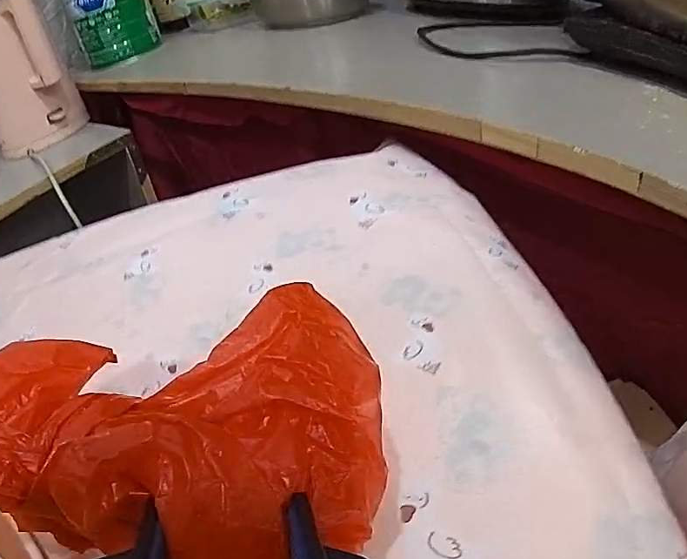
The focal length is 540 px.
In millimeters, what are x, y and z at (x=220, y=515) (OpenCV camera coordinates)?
(-25, 50, 105)

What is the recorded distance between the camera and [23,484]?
0.114m

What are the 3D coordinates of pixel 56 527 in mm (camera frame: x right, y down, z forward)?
(-75, 64, 117)

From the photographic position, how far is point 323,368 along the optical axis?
14.6cm

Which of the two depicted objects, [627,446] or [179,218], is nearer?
[627,446]

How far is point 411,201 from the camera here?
330mm

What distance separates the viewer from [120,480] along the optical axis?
0.109 m

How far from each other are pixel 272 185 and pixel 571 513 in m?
0.283

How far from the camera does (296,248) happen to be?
30.5 cm

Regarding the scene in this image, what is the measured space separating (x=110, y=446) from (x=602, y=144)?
333mm

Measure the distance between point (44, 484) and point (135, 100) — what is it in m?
0.705

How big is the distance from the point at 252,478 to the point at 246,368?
35 millimetres

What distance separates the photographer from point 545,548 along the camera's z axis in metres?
0.153

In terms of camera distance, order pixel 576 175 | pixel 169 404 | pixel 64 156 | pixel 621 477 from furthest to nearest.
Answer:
pixel 64 156
pixel 576 175
pixel 621 477
pixel 169 404

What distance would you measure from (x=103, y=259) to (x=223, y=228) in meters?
0.085

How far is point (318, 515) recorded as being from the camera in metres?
0.117

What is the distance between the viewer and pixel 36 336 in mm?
280

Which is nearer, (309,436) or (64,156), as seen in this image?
(309,436)

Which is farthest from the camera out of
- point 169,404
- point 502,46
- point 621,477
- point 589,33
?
point 502,46

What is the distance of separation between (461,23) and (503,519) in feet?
1.969

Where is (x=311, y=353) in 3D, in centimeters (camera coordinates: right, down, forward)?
(-0.9, 2.0, 14.9)

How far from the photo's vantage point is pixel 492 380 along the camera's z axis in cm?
21.2

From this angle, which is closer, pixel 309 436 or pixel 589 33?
pixel 309 436
